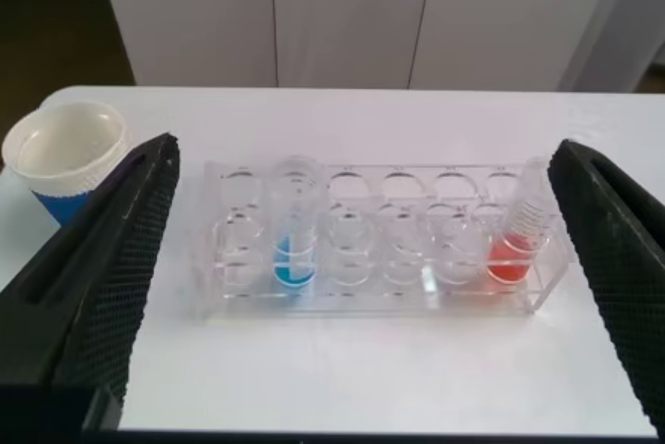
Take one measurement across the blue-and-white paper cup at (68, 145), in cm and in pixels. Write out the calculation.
Physical span ≈ 7.6 cm
Edge pixels: (29, 185), (108, 106)
Apparent span = sqrt((108 - 29)^2 + (185 - 106)^2) = 112 px
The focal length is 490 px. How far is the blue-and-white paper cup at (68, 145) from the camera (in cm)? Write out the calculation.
Depth = focal length * physical span / apparent span = 490 * 7.6 / 112 = 33.2 cm
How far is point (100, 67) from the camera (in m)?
1.77
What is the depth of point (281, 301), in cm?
35.1
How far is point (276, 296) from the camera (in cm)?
35.1
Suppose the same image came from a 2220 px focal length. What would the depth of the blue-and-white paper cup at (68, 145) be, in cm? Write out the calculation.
Depth = focal length * physical span / apparent span = 2220 * 7.6 / 112 = 150.6 cm
